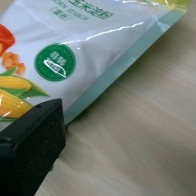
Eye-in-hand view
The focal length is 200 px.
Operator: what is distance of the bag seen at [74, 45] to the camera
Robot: 13.6 centimetres
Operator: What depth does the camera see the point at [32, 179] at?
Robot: 7.3 centimetres
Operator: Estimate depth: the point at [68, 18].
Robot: 15.6 centimetres
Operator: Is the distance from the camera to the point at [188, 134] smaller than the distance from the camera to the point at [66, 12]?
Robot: yes
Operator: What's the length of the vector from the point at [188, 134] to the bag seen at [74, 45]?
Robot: 10.0 centimetres
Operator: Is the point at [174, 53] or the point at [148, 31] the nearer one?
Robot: the point at [148, 31]
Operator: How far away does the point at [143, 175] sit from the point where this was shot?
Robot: 13.6 centimetres
